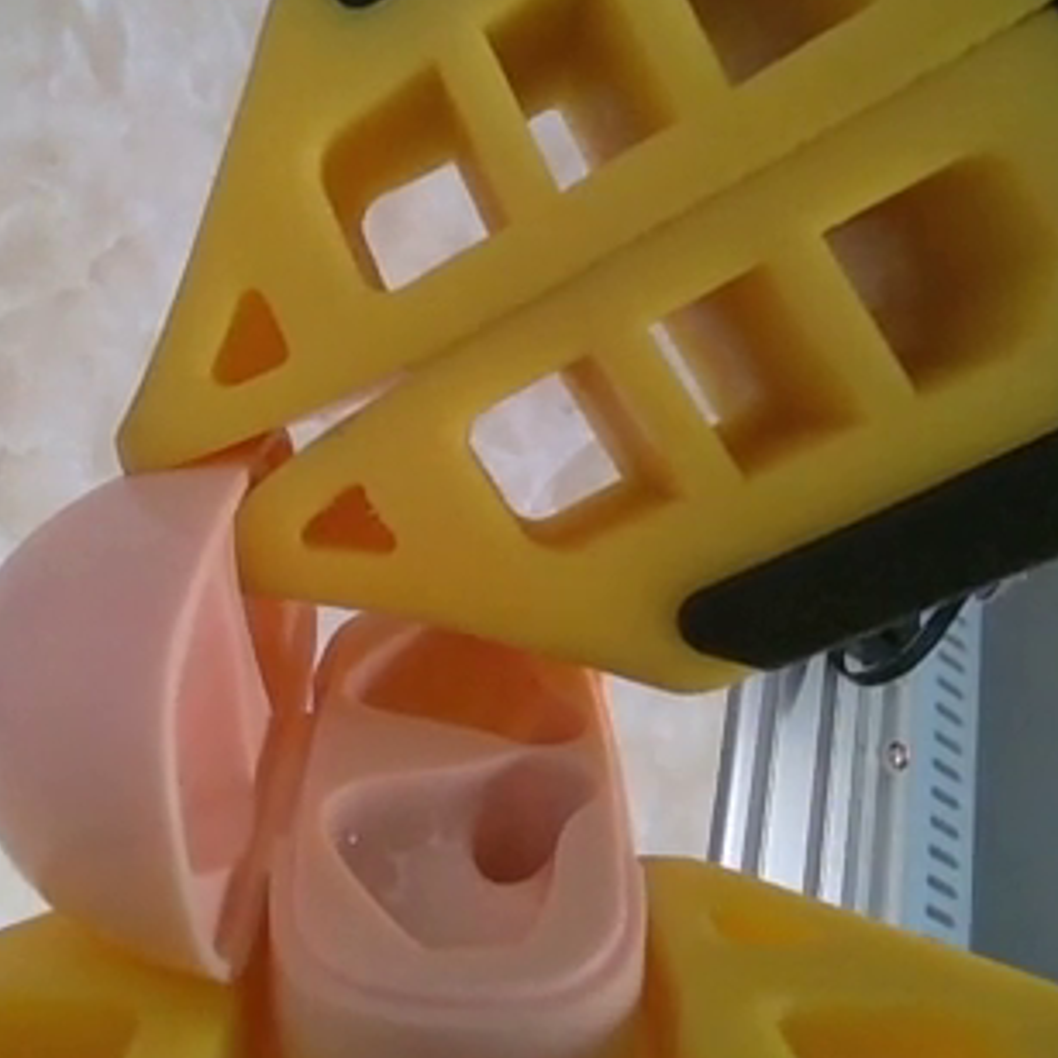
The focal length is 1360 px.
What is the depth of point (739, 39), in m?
0.09
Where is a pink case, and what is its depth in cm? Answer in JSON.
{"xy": [449, 963], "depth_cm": 6.8}
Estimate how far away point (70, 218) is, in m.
0.34
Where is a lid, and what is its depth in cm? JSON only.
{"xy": [101, 690], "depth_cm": 6.9}
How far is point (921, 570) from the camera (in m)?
0.07
